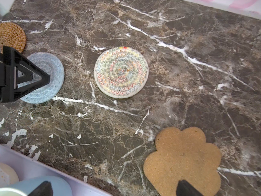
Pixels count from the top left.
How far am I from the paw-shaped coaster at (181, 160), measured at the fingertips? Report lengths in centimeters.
16.7 cm
